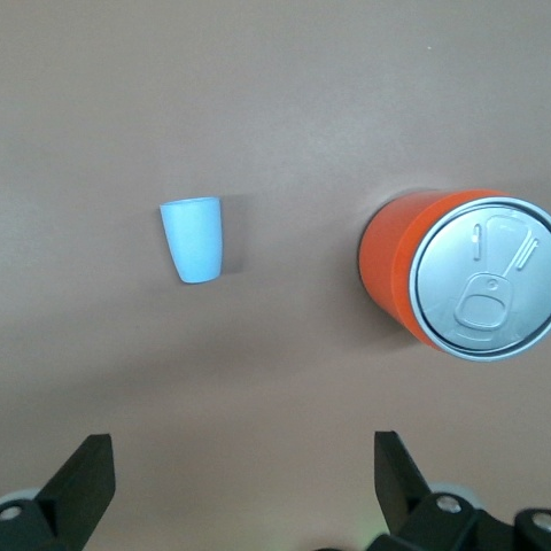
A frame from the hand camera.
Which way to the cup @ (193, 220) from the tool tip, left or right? left
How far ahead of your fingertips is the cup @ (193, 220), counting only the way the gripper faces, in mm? 409
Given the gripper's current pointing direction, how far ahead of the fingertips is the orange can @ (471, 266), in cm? 28.2
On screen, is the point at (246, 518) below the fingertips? yes
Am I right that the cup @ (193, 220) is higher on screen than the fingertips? yes
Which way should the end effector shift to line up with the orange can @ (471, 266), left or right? right
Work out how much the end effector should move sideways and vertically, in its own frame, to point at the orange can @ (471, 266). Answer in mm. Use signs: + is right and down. 210, -38
